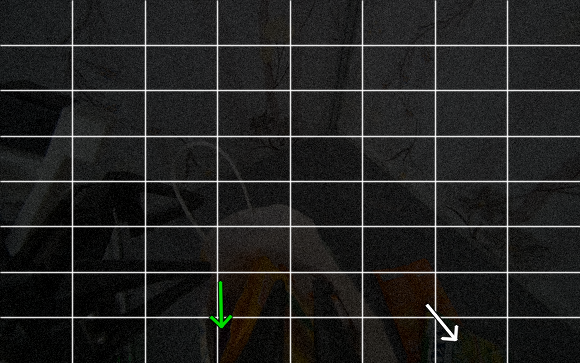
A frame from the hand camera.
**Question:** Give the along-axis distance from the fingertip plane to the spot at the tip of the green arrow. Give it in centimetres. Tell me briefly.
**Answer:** 8.2 cm.

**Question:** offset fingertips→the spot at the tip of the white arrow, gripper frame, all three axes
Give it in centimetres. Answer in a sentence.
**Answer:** You'd move 27.7 cm right, 31.5 cm down and 13.3 cm forward.

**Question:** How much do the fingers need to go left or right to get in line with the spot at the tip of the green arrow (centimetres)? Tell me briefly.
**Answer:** 9.0 cm left or so.

